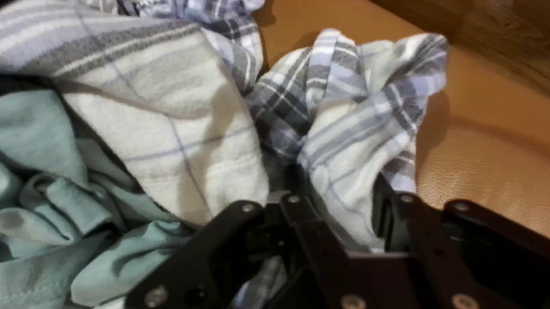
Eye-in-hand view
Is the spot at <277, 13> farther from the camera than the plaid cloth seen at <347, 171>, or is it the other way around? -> I think the spot at <277, 13>.
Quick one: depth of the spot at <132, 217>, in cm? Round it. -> The camera is 16 centimeters from the spot at <132, 217>.
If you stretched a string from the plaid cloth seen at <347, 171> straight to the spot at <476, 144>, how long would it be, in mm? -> It's about 121 millimeters.
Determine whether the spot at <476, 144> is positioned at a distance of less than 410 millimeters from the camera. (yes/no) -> Yes
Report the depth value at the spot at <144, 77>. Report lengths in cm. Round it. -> Estimated at 13 centimeters.
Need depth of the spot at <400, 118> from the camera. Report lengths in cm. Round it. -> Somewhere near 14 centimeters.
